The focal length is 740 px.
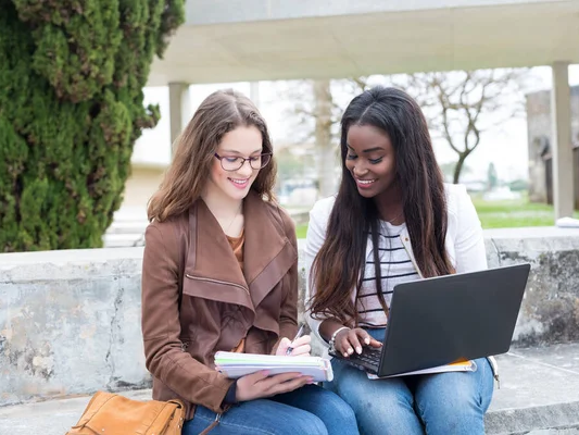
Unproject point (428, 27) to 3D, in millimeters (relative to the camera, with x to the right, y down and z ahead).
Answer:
(1766, -2407, 9315)

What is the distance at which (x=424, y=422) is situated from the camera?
86.6 inches

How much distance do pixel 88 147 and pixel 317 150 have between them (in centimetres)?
1782

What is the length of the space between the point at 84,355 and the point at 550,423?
184cm

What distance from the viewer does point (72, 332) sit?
303 centimetres

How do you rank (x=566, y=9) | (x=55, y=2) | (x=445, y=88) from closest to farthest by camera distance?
(x=55, y=2)
(x=566, y=9)
(x=445, y=88)

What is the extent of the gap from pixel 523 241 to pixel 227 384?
2006mm

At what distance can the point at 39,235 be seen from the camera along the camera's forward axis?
6.04 m

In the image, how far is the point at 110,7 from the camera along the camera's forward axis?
18.7 ft

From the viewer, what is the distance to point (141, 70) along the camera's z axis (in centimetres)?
639

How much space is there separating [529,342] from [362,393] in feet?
5.30

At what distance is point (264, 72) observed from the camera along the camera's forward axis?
12087 millimetres

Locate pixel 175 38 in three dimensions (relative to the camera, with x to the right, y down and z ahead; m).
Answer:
(-1.50, -2.34, 9.68)

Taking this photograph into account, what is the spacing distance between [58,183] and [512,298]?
15.4 ft

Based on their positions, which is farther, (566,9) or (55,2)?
(566,9)

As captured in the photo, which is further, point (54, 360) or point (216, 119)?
point (54, 360)

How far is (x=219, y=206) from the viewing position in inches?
93.7

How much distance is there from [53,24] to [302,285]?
3.52 m

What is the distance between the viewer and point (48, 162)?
5.95 metres

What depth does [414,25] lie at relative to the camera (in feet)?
30.2

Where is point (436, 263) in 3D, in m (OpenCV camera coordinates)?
(0.48, 0.15, 2.42)

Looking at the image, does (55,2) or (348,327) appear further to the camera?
(55,2)

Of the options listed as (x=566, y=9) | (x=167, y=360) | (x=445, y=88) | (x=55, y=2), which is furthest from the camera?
(x=445, y=88)
